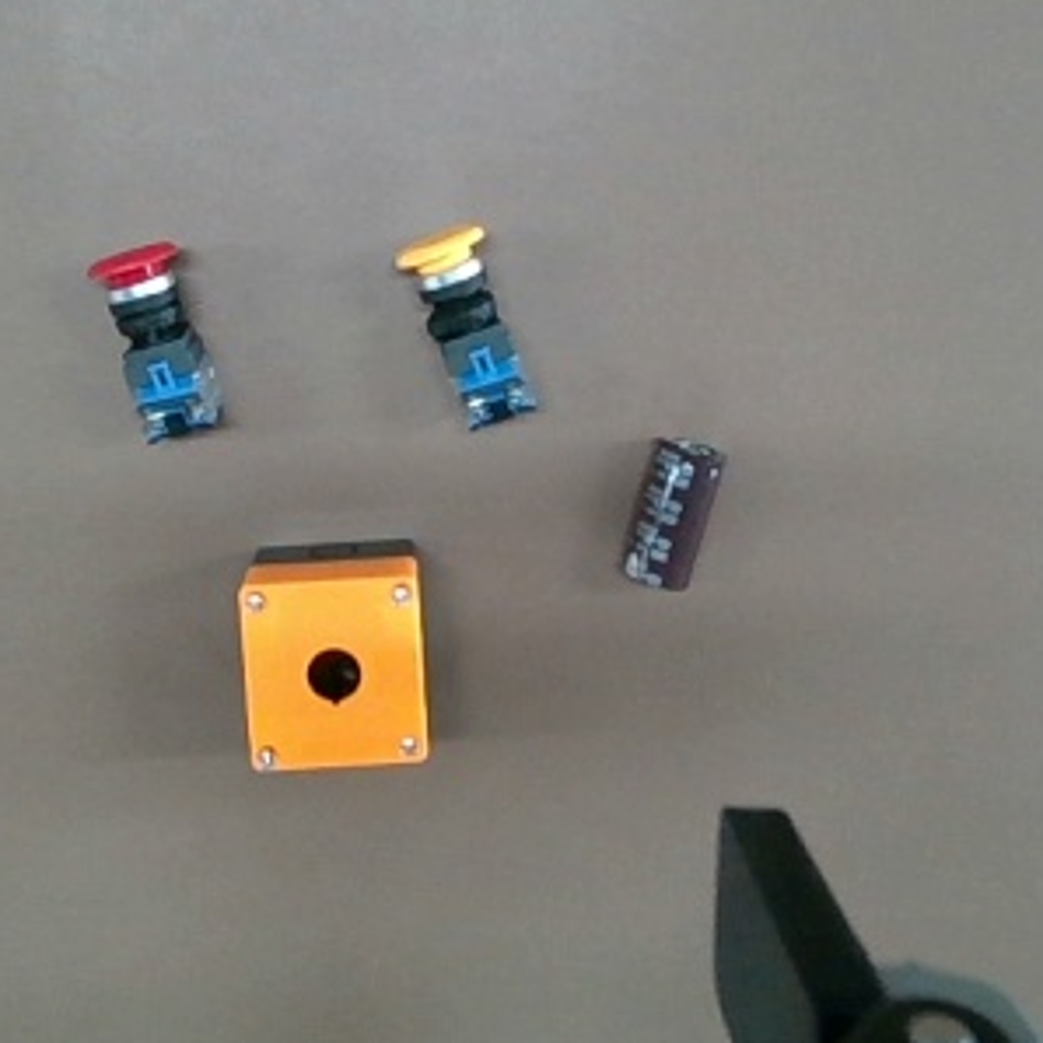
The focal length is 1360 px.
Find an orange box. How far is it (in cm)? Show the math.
Position in the image: (330, 614)
Endpoints: (242, 661), (420, 651)
Span in pixels = sqrt((420 - 242)^2 + (661 - 651)^2) = 178 px
Actual span: about 7.2 cm
Distance = focal length * actual span / span in pixels = 1360 * 7.2 / 178 = 55.0 cm
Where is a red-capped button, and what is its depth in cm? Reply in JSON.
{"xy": [145, 264], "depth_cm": 55.3}
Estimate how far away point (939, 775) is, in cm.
62.0
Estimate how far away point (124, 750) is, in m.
0.613
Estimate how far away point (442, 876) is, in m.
0.623
